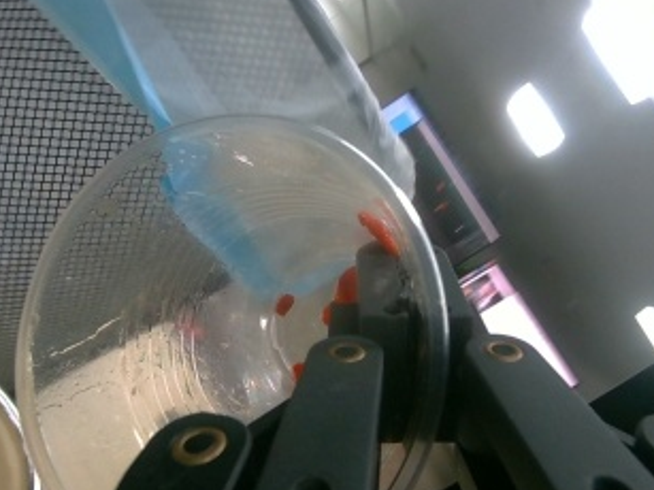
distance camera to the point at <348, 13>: 8.9 ft
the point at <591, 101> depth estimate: 7.6 ft
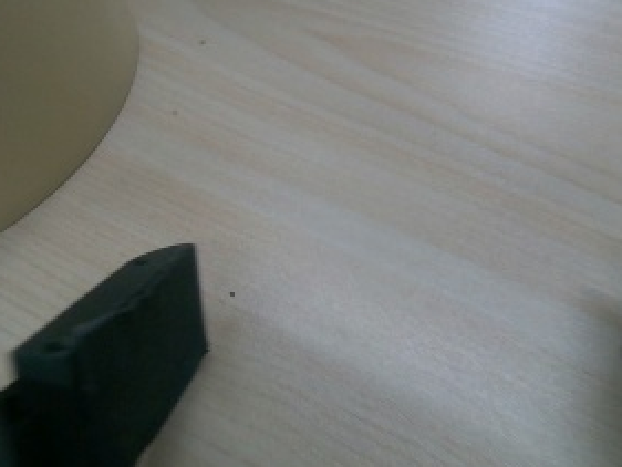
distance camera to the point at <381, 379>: 0.3 ft
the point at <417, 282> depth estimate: 0.3 ft
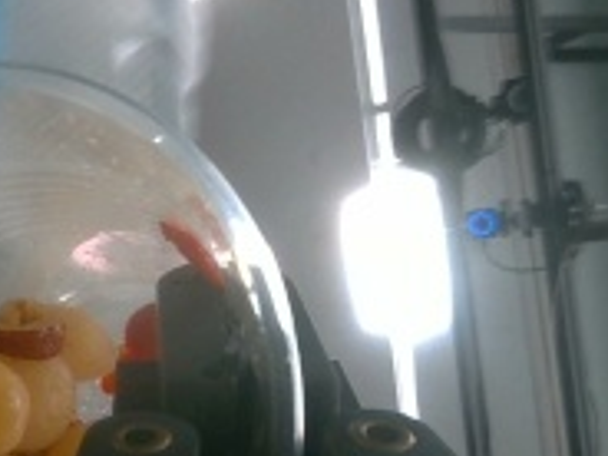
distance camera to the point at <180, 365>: 0.3 ft
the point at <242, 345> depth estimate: 0.3 ft
